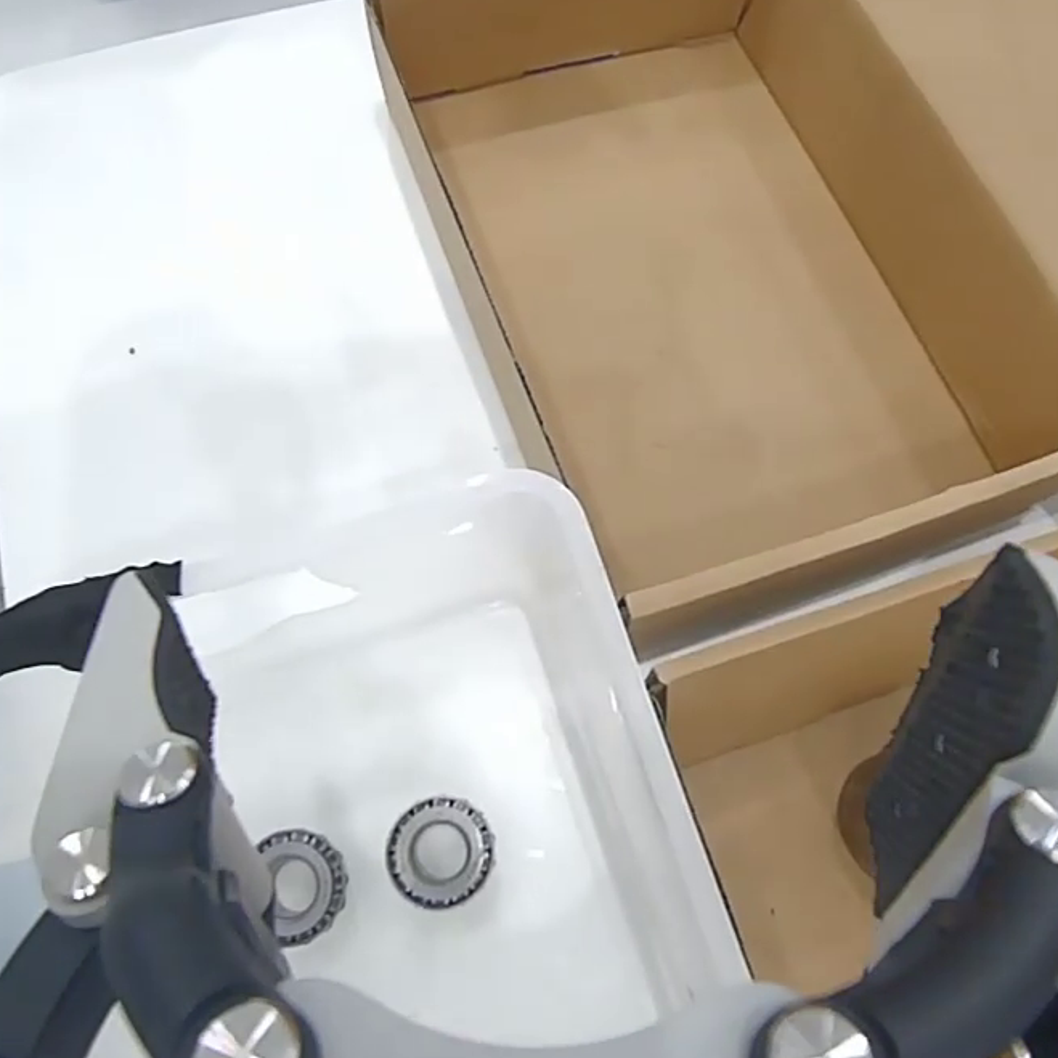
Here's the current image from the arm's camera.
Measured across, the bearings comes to 4 cm.
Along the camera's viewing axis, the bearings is 27 cm out.
